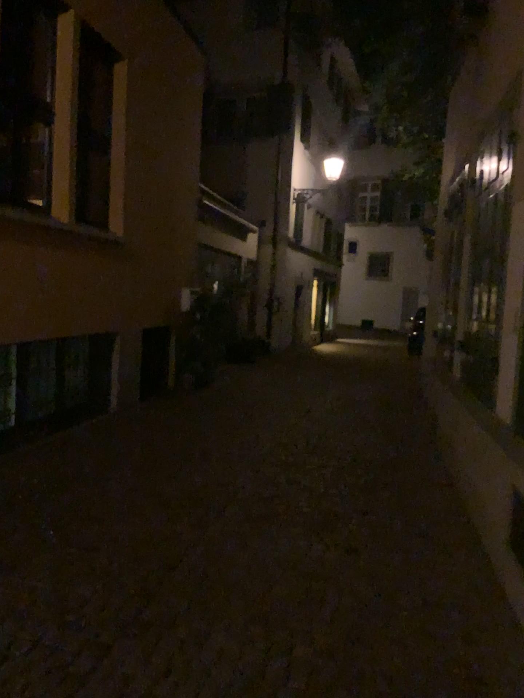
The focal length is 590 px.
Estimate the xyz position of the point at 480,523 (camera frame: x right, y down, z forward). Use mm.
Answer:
(1379, 1146, 3688)

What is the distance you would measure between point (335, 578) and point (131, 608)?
1131mm

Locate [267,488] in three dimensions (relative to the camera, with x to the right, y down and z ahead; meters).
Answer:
(0.05, 1.19, 4.77)

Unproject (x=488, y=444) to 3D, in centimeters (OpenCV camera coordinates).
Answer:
(152, 69, 392)

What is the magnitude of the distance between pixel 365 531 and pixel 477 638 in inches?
49.6

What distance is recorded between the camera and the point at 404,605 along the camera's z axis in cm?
302

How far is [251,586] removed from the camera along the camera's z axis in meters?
3.19

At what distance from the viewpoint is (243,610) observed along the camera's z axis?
2945 millimetres

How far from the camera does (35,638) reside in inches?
103

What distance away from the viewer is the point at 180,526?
390 centimetres

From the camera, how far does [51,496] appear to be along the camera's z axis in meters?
4.14

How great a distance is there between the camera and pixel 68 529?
369 cm

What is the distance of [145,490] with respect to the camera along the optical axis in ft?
14.6

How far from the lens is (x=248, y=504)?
4375mm
